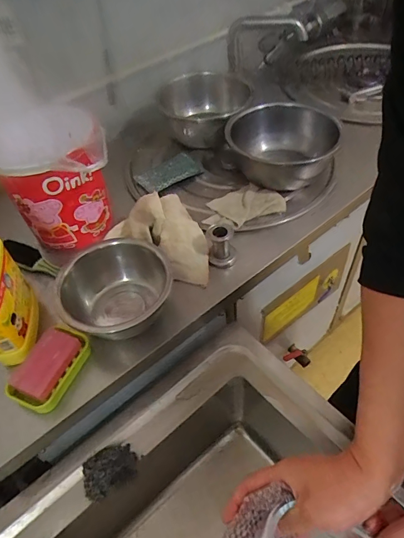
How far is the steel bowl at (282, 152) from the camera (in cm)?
86.8
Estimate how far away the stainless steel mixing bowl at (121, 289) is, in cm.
68.0
